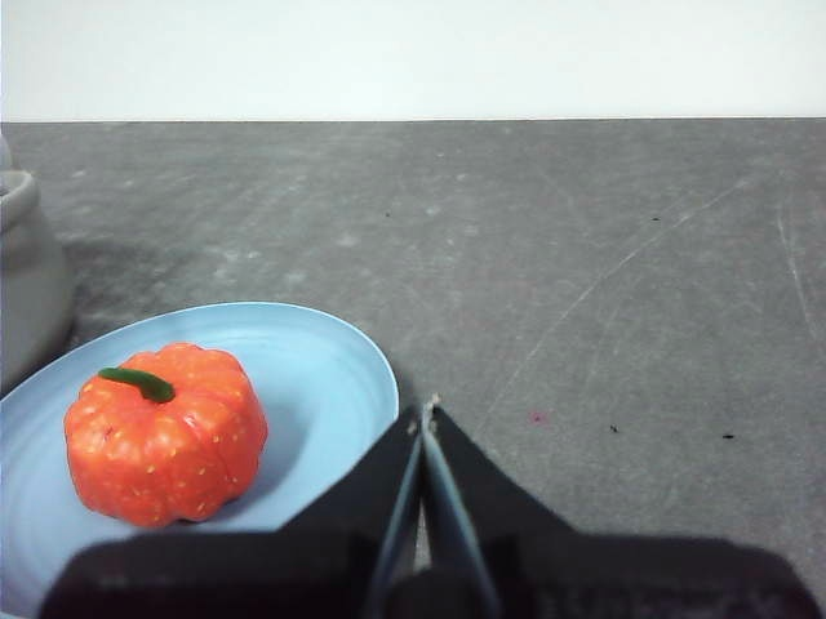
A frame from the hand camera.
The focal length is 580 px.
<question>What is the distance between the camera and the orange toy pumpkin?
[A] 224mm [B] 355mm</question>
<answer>[A]</answer>
